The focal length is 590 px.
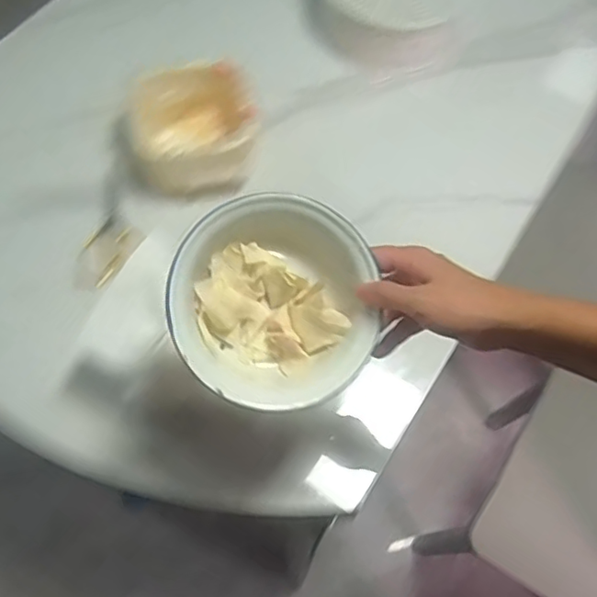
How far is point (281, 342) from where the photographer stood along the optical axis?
0.53 meters

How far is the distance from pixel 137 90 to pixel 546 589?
3.261 feet

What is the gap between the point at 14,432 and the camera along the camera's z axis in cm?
67.3

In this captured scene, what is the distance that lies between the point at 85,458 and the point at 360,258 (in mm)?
400

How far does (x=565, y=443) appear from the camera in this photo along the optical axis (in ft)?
3.22

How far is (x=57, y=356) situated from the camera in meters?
0.72

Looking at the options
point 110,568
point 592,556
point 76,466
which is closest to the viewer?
point 76,466

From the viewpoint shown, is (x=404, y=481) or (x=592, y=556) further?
(x=404, y=481)

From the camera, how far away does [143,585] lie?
4.575 feet

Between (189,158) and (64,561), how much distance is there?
1.05m

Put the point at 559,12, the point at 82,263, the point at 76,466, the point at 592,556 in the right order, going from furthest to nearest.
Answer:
the point at 559,12 > the point at 592,556 > the point at 82,263 > the point at 76,466

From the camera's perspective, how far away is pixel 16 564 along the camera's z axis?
132.5 centimetres

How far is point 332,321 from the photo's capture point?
51.4cm

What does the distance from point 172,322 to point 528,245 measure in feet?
4.09

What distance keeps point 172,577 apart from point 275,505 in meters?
0.91

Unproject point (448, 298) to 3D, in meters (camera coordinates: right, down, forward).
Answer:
(0.116, 0.000, 0.457)

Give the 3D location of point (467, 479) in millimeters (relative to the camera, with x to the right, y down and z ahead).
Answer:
(402, 432, 1414)

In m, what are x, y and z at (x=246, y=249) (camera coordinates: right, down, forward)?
(-0.045, -0.043, 0.518)

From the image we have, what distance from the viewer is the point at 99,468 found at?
0.67 m

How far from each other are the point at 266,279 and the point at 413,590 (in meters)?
1.05

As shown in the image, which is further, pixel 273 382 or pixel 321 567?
pixel 321 567

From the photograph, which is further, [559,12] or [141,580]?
[141,580]

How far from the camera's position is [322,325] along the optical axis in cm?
52.0
